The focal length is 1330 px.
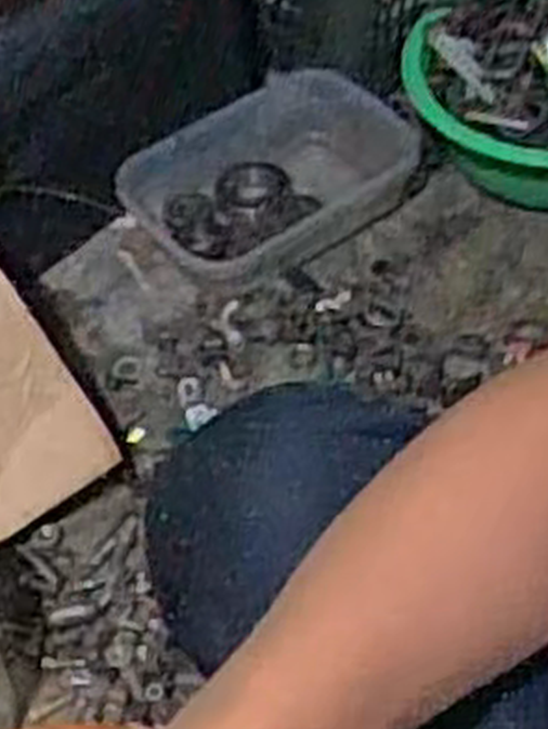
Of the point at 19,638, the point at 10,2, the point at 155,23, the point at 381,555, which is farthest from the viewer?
the point at 155,23

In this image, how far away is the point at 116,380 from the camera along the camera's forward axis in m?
1.084

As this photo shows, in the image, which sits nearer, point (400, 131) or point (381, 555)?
point (381, 555)

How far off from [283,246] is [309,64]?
0.638 feet

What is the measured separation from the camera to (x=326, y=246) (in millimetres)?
1146

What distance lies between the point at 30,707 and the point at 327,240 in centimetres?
47.2

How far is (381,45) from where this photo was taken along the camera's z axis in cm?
122.6

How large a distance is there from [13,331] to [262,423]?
0.210 metres

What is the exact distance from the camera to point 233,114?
3.977ft

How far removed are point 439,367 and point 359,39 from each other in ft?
1.093

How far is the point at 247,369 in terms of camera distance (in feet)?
3.524

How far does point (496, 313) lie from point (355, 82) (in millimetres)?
275

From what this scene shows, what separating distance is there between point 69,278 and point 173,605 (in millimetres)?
334

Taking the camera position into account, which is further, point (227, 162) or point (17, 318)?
point (227, 162)

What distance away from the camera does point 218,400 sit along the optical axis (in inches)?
41.79

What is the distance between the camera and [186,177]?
1184 millimetres

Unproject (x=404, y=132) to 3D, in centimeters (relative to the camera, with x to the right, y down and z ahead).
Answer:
(11.9, -21.0, 122.4)

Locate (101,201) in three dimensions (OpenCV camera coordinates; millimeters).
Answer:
(-151, -141, 1169)

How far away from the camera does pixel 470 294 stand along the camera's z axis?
112.1cm

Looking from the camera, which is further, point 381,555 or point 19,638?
point 19,638

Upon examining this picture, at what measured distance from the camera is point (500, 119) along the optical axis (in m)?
1.099

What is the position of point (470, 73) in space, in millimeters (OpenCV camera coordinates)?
(166, -244, 1134)

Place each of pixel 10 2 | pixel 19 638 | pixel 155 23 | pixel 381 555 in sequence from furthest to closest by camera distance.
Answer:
1. pixel 155 23
2. pixel 10 2
3. pixel 19 638
4. pixel 381 555
